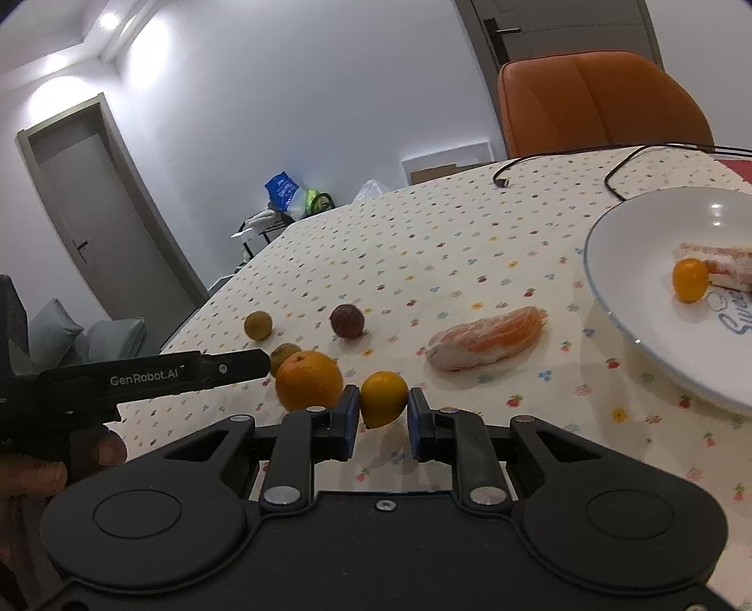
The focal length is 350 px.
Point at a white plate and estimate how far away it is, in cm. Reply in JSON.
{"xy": [677, 217], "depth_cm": 18.2}
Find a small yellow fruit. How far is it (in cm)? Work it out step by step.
Location: (385, 391)
Edges: (383, 371), (383, 425)
Span in pixels = 425 - 371 = 54 px
Physical span ≈ 2.1 cm
Depth = focal length * physical span / span in pixels = 350 * 2.1 / 54 = 13.6 cm
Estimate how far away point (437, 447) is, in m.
0.10
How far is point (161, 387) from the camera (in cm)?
13.5
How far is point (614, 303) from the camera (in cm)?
14.3
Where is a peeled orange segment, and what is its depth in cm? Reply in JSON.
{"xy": [487, 340], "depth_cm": 18.0}
